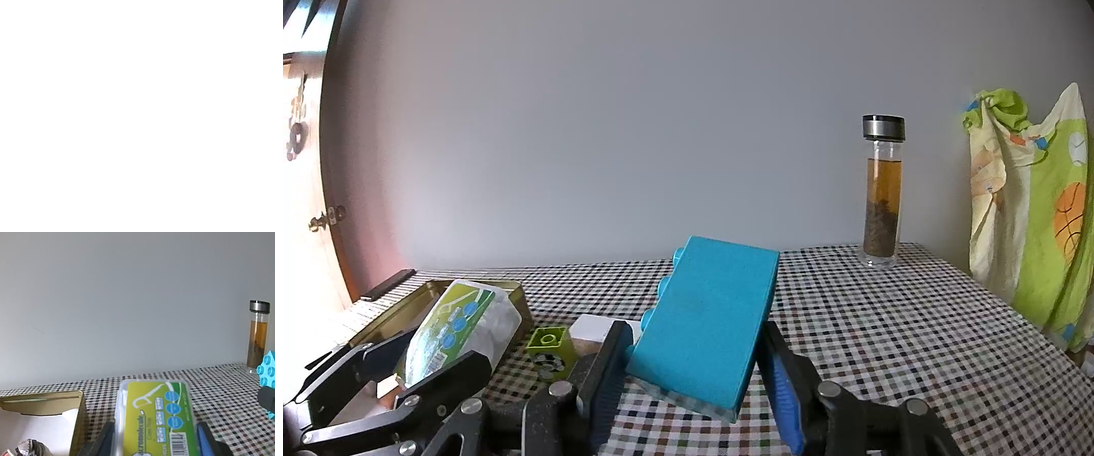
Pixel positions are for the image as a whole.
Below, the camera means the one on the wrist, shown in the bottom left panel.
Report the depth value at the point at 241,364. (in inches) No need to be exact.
about 21 inches
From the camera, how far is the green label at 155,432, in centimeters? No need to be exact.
about 10 centimeters
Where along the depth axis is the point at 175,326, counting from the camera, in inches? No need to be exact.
about 20 inches
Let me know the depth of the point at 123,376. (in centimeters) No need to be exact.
about 48 centimeters
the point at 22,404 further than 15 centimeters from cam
yes
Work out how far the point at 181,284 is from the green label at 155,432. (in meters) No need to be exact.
about 0.45 meters
